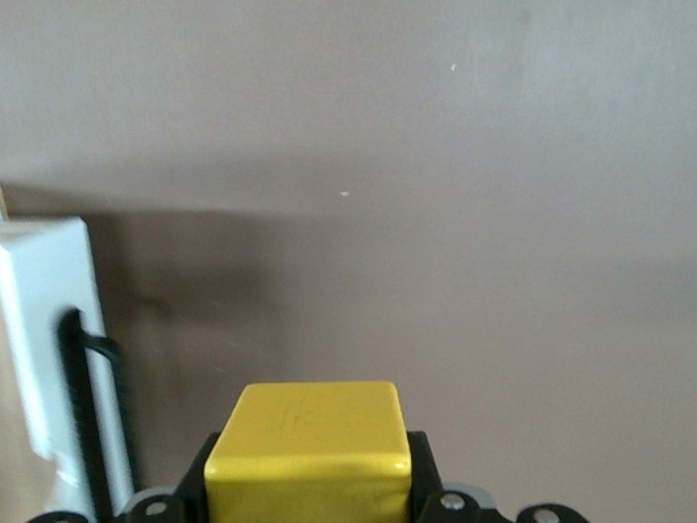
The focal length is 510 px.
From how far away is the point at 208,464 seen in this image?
123 millimetres

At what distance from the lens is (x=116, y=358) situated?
0.335 meters

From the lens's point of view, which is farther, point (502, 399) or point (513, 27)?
point (502, 399)

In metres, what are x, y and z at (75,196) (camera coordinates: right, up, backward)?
(-0.250, 0.059, -0.466)

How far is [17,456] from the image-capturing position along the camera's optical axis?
1.293 feet

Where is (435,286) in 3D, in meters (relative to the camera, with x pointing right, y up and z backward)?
(0.078, -0.023, -0.459)

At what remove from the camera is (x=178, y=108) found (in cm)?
43.6

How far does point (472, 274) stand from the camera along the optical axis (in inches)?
17.82

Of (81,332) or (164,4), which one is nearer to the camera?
(81,332)

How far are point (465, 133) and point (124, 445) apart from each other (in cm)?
35.6

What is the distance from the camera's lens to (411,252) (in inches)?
17.79

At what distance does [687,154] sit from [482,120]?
166mm

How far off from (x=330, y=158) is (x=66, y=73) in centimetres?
23.6

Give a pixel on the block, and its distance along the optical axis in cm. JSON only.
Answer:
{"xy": [308, 472], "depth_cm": 11.7}

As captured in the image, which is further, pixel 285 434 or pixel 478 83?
pixel 478 83

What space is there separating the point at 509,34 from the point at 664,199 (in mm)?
186

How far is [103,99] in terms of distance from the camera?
43.8cm

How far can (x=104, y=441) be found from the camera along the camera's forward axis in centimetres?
36.5
